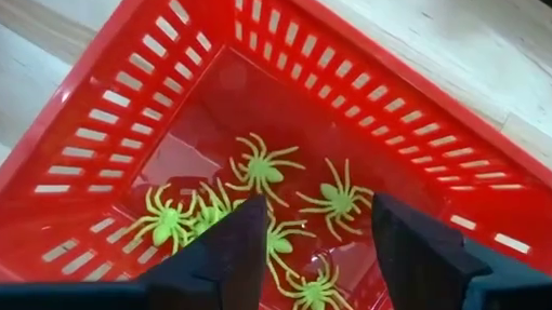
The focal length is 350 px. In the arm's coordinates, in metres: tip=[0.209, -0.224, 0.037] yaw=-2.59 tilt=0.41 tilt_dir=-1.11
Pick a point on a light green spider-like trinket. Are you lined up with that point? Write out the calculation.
Light green spider-like trinket: pixel (278, 245)
Where the gripper would land: (312, 195)
Gap right in the image ≈ -0.015 m
Gap up in the image ≈ -0.022 m
Image right, in the arm's axes = (cos(yaw), sin(yaw)) = (cos(-2.59), sin(-2.59)) = (-0.852, -0.524)
Image up, in the arm's axes = (-sin(yaw), cos(yaw)) = (0.524, -0.852)
Move = gap right × image right + gap up × image up = -0.015 × (-0.852, -0.524) + (-0.022) × (0.524, -0.852) = (0.001, 0.027) m
Goal = tip + move = (0.209, -0.224) + (0.001, 0.027) = (0.210, -0.197) m
Distance to move = √(0.001² + 0.027²) = 0.027 m
Lined up (within 0.02 m)? 0.027 ≥ 0.02, so no
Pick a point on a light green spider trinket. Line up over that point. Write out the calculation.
Light green spider trinket: pixel (317, 294)
Where the gripper would land: (312, 195)
Gap right in the image ≈ 0.002 m
Gap up in the image ≈ -0.044 m
Image right, in the arm's axes = (cos(yaw), sin(yaw)) = (cos(-2.59), sin(-2.59)) = (-0.852, -0.524)
Image up, in the arm's axes = (-sin(yaw), cos(yaw)) = (0.524, -0.852)
Move = gap right × image right + gap up × image up = 0.002 × (-0.852, -0.524) + (-0.044) × (0.524, -0.852) = (-0.025, 0.036) m
Goal = tip + move = (0.209, -0.224) + (-0.025, 0.036) = (0.184, -0.188) m
Distance to move = √((-0.025)² + 0.036²) = 0.044 m
Lined up before the move (within 0.02 m)? 0.044 ≥ 0.02, so no
